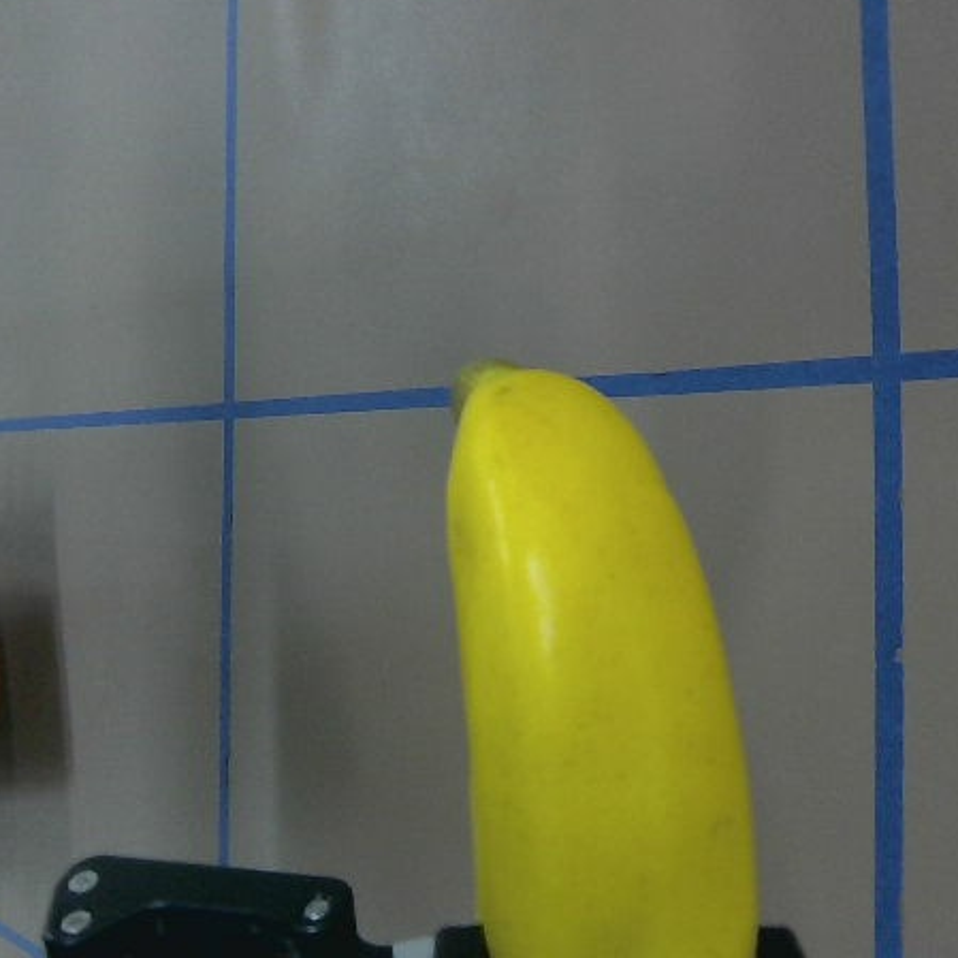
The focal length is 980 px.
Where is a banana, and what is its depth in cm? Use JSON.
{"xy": [611, 799], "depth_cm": 12.6}
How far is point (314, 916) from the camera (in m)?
0.200
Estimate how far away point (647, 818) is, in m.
0.126
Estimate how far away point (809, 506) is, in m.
0.375
